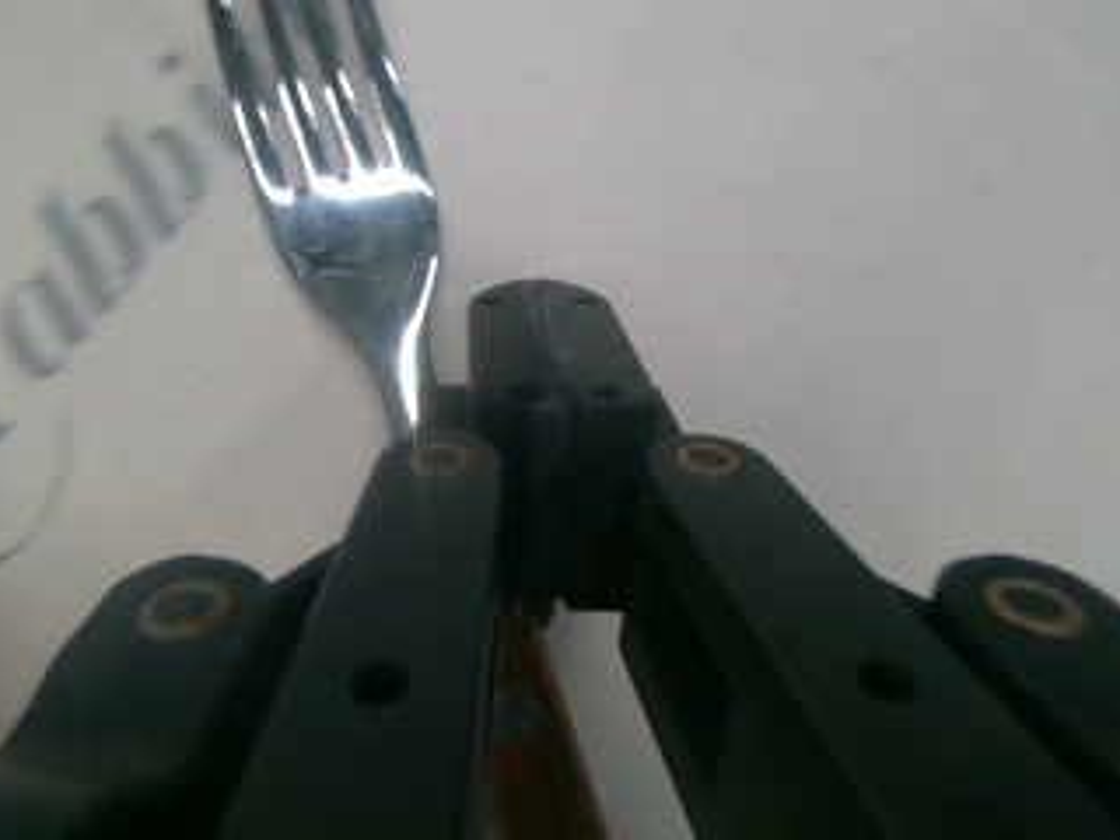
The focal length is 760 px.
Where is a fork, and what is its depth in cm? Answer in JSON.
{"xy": [341, 187], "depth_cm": 11.2}
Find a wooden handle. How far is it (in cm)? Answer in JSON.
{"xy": [537, 775], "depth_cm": 9.5}
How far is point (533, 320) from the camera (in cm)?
9.6
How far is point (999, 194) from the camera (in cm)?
12.2
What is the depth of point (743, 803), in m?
0.061
